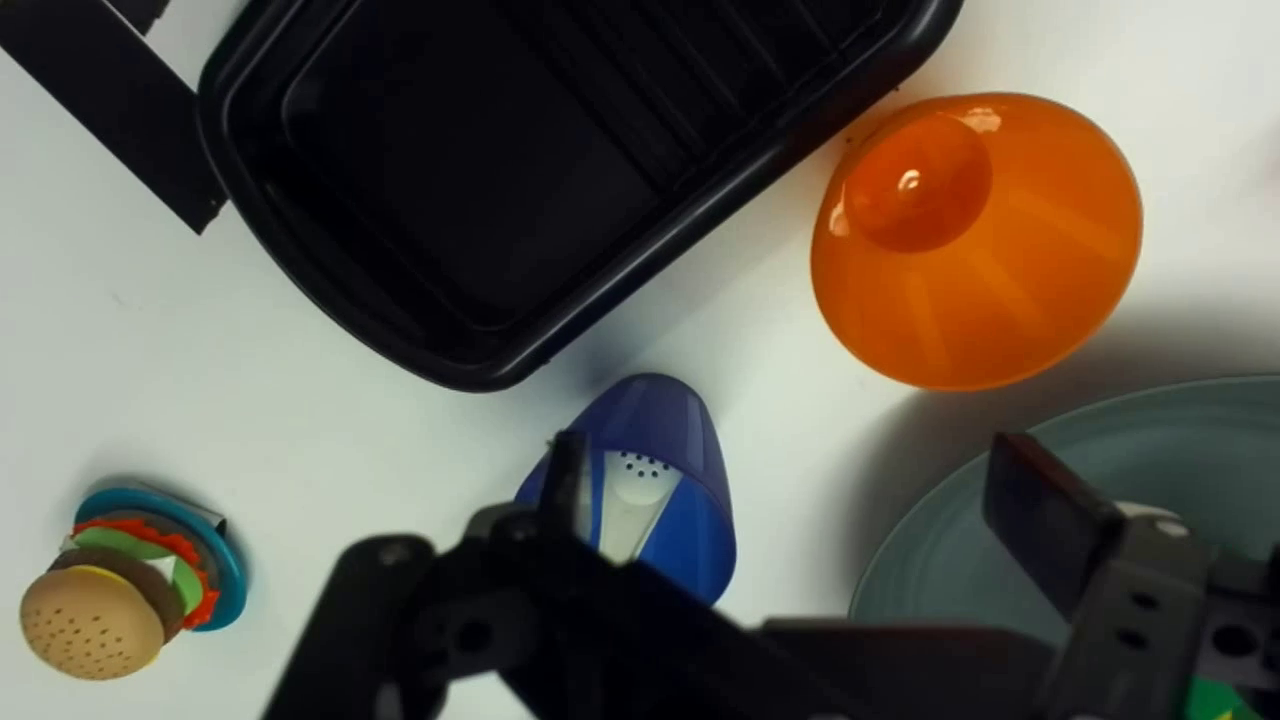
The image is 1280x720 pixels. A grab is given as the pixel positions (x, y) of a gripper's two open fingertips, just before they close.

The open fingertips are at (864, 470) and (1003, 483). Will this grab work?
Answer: Yes

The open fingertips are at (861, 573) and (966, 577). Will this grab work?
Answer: No

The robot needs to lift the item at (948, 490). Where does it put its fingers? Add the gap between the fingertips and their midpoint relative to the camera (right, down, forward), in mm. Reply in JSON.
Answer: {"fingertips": [[828, 578], [962, 451]], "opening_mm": 90, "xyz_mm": [112, 71, 329]}

